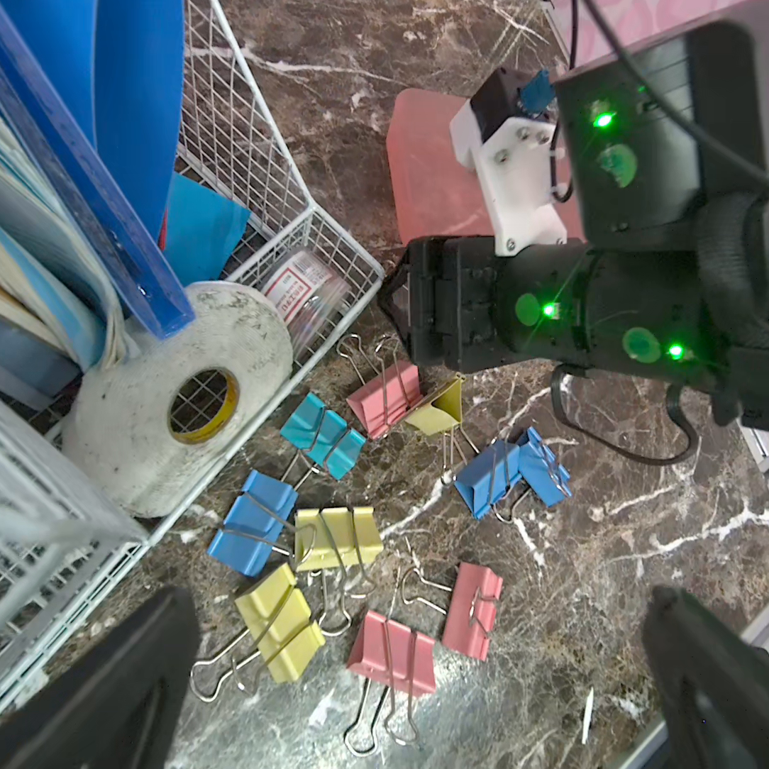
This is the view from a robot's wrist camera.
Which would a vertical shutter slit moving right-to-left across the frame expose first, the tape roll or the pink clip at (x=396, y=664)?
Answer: The pink clip.
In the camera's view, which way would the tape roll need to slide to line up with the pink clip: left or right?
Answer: Right.
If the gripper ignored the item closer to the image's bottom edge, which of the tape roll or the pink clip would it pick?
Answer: The tape roll.
